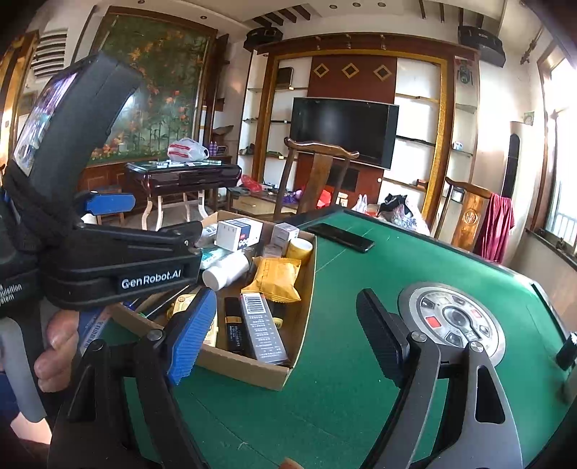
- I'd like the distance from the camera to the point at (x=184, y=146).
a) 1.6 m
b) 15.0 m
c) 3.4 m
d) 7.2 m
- a
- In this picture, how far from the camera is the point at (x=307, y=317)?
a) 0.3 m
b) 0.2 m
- b
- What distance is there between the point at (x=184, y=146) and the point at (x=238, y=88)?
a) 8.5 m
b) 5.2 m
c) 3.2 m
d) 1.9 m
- d
